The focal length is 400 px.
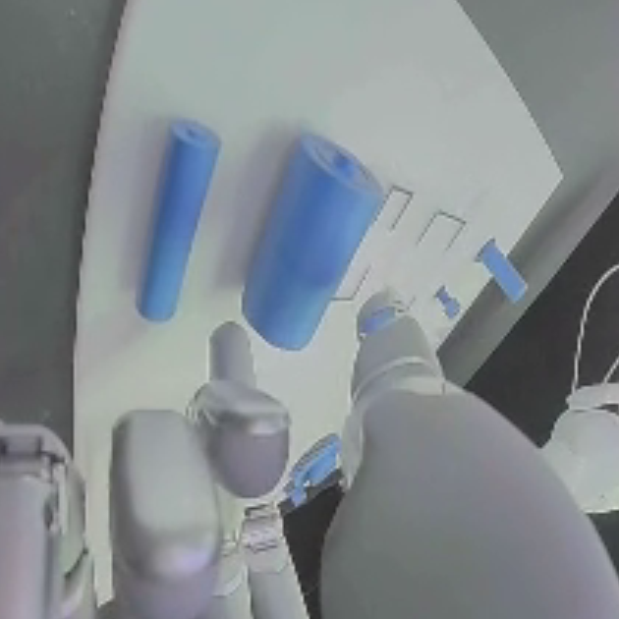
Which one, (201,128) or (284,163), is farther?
(284,163)

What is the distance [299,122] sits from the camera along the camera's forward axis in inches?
5.31

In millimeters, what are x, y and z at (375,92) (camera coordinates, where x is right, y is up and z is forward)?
(24, 67, 147)

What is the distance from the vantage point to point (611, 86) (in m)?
0.286

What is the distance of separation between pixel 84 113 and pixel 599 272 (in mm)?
821

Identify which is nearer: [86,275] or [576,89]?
[86,275]

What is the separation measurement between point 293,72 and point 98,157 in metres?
0.061

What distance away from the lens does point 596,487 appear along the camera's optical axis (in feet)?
1.038

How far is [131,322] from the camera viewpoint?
13.8 centimetres

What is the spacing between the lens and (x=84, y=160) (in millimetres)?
98

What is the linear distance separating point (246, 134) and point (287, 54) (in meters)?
0.023

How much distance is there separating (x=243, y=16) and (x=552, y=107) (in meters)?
0.243

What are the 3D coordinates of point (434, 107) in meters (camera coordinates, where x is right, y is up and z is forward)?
(0.056, 0.076, 0.174)

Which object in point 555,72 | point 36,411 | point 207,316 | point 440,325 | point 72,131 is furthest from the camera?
point 440,325

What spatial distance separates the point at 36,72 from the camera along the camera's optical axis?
0.077 metres

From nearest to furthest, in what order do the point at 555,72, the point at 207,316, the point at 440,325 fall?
1. the point at 207,316
2. the point at 555,72
3. the point at 440,325

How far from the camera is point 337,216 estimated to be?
0.424 feet

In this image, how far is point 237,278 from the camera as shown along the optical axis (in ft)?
0.533

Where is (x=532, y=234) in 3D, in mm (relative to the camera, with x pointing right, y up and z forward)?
(237, 75, 394)

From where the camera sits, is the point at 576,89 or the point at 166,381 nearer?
the point at 166,381

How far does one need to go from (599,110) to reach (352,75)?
0.311 meters

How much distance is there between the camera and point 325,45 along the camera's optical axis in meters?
0.122

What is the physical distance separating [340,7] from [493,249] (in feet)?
0.739
